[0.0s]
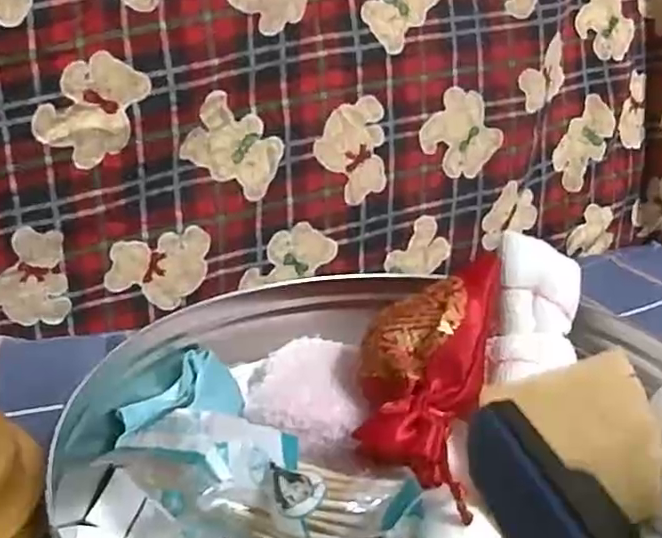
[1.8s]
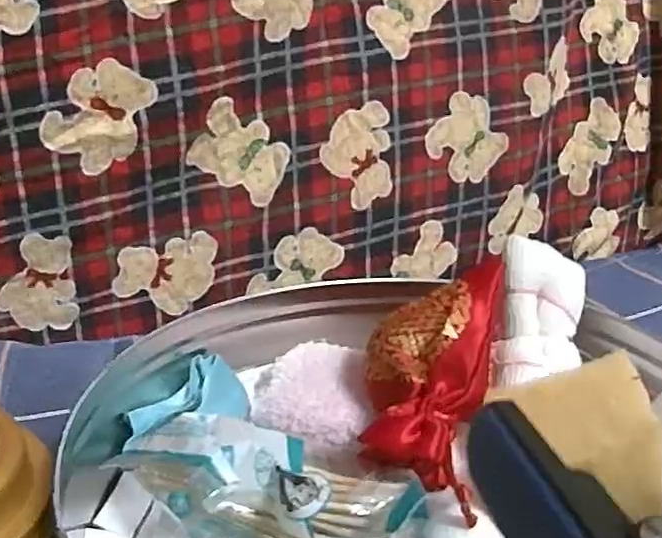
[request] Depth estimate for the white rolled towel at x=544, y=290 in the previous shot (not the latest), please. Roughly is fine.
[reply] 285 millimeters.
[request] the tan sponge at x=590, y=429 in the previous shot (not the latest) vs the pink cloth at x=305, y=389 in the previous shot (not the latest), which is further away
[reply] The pink cloth.
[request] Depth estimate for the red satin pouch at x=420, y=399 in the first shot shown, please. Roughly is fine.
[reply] 237 millimeters.
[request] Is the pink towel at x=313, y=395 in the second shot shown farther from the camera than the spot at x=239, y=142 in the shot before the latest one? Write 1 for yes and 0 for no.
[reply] 0
